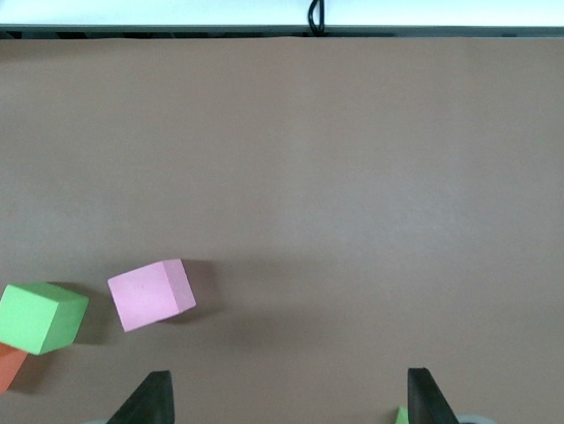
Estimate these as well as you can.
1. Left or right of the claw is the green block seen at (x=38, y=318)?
left
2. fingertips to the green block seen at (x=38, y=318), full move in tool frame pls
28.4 cm to the left, 6.4 cm down and 25.5 cm forward
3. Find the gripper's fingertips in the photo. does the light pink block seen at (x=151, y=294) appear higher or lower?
higher
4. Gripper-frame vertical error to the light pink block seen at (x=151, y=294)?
3.8 cm down
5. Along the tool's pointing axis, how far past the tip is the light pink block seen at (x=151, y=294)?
about 25.5 cm
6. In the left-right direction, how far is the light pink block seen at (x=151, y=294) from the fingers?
16.2 cm to the left
